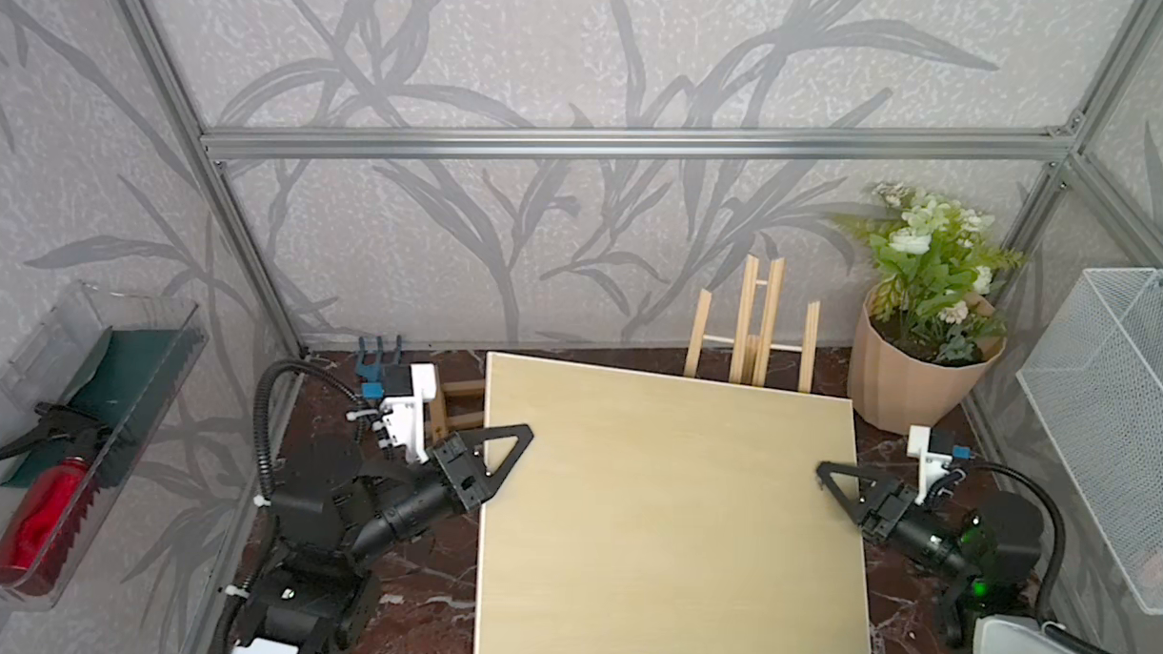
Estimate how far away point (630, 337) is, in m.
1.279
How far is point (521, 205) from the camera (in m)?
1.057
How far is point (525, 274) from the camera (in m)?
1.161
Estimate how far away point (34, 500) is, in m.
0.608
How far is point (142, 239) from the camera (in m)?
0.882
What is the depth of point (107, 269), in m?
0.815
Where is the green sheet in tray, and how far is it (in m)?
(133, 391), 0.685 m
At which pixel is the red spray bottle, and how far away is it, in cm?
(30, 546), 57.0 cm
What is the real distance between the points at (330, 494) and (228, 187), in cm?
71.1
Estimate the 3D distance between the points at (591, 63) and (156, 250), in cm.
61.0
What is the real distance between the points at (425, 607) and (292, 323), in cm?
58.0
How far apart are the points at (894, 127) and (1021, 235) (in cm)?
28.3
